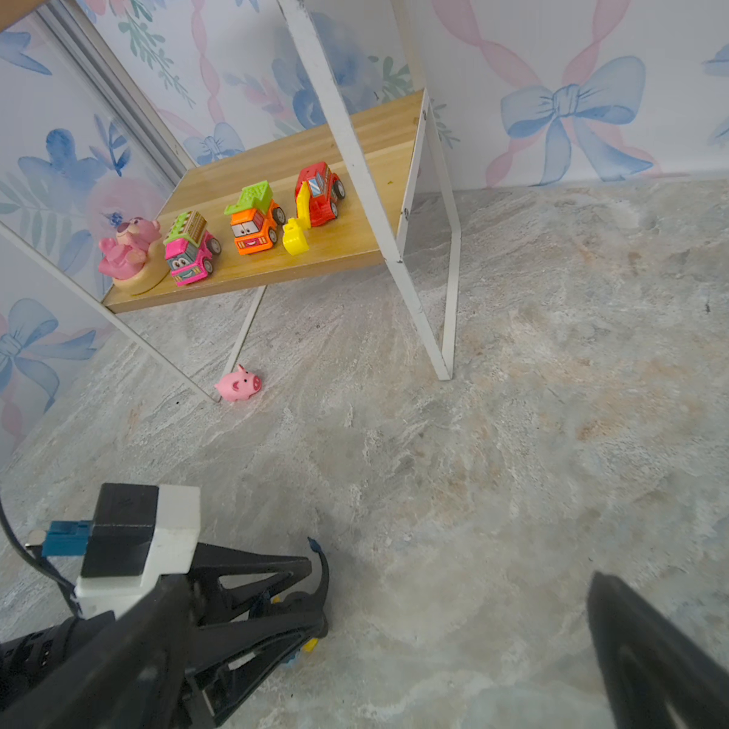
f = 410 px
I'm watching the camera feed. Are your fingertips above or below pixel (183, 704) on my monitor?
Above.
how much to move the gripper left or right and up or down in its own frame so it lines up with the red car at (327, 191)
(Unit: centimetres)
Left 4.3 cm, then up 5.9 cm.
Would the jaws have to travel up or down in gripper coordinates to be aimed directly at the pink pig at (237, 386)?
Down.
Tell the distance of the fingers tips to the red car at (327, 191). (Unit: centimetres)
About 27.0 cm.
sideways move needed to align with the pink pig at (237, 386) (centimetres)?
Left 16.8 cm.
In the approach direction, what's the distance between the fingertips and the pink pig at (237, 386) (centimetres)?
About 34.1 cm.
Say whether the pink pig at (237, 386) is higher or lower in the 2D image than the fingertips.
Higher.
